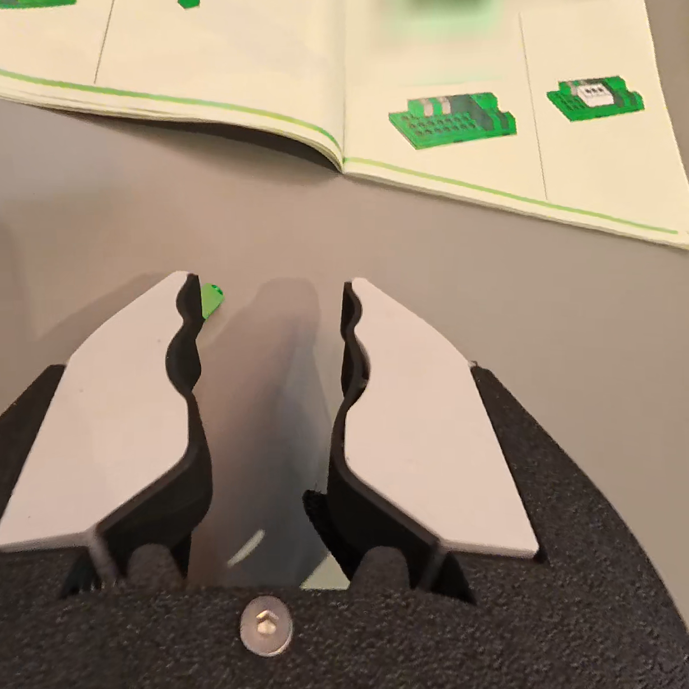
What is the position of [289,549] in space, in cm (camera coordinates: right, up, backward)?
(-1.9, -6.2, -14.3)

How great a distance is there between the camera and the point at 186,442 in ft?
0.24

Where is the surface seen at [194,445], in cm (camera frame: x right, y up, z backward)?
(-2.5, -1.6, -7.2)

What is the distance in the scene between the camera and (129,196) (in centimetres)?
13.9

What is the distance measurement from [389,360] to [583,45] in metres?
0.27

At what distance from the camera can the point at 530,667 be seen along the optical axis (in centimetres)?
5.3

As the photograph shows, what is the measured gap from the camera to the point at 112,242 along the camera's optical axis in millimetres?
134

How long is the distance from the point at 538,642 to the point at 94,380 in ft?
0.26

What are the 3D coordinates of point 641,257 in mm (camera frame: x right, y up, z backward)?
(141, 45, -246)

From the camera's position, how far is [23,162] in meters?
0.12

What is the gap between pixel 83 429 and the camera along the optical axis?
72 mm

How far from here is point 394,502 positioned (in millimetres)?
70

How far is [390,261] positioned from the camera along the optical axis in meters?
0.18

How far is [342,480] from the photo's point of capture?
0.07m
